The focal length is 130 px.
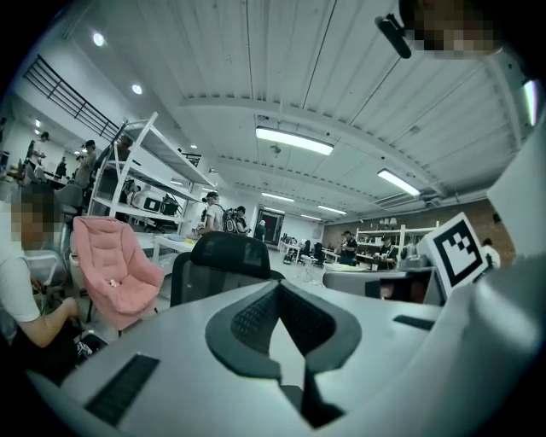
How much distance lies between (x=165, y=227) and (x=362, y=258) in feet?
21.62

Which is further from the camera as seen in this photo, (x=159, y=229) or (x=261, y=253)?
(x=159, y=229)

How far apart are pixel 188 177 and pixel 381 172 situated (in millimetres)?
3617

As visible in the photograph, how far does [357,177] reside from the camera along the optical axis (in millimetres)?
2754

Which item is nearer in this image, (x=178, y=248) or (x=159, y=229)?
(x=178, y=248)

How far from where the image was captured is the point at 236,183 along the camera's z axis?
14.986 feet

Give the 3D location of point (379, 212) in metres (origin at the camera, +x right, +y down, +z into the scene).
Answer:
(3.524, -0.153, 3.638)

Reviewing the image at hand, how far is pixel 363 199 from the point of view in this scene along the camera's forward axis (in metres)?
3.43

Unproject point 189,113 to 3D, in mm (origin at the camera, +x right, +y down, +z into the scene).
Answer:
(-1515, -1865, 1701)

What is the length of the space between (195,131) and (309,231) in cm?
456.2

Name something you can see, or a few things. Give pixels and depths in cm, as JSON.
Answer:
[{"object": "chair", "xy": [223, 256], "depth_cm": 53.2}]

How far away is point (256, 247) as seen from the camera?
556 millimetres

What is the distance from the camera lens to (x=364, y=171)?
2408 mm

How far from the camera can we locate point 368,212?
13.207ft

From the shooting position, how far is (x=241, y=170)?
12.010 feet

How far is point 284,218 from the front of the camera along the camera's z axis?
4.81 m

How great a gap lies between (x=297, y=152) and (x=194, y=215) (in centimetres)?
256.8

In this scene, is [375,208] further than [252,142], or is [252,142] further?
[375,208]
